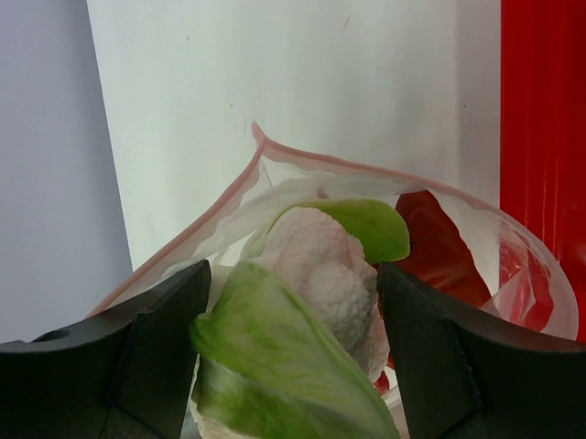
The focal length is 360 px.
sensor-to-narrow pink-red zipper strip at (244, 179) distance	16 in
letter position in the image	Letter not found
